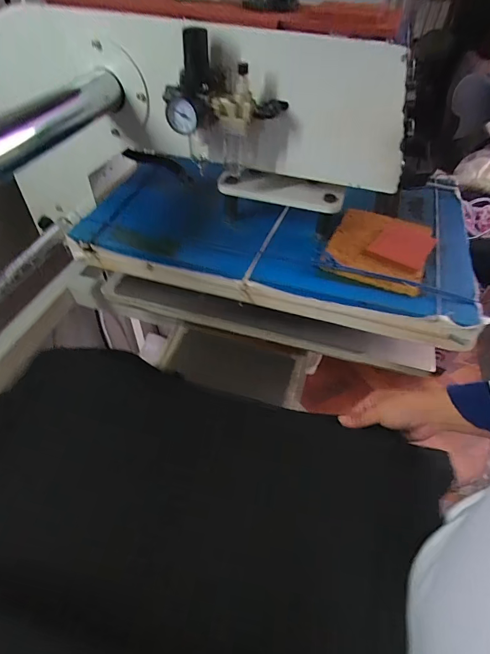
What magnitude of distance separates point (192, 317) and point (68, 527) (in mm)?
364

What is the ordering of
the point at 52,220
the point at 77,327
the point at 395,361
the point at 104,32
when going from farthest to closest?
the point at 77,327 → the point at 52,220 → the point at 395,361 → the point at 104,32

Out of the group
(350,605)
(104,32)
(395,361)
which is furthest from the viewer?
(395,361)

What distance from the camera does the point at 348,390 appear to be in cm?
162.2

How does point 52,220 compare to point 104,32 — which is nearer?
point 104,32

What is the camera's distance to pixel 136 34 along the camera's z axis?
0.441 meters

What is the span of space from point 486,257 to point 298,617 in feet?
4.103

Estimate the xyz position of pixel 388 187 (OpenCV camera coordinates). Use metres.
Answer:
(0.192, -0.186, 0.498)

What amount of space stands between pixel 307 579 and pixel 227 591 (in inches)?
3.53

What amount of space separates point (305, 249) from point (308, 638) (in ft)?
1.536

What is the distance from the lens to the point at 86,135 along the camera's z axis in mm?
569

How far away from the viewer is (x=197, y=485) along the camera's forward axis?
0.464 metres

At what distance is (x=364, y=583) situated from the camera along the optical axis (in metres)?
0.408

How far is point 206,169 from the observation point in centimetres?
52.7

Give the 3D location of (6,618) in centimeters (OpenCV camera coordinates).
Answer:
(-23.6, 28.8, 36.8)

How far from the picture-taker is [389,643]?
373 millimetres

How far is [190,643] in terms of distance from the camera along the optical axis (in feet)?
1.246

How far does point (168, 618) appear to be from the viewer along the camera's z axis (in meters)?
0.390

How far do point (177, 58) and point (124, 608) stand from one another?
1.999 ft

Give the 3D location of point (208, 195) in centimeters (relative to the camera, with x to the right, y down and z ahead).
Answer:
(-6.2, -22.2, 62.8)

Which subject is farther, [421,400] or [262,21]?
[421,400]

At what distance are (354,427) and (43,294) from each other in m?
0.713

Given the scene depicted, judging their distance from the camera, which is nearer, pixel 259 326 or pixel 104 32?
pixel 104 32
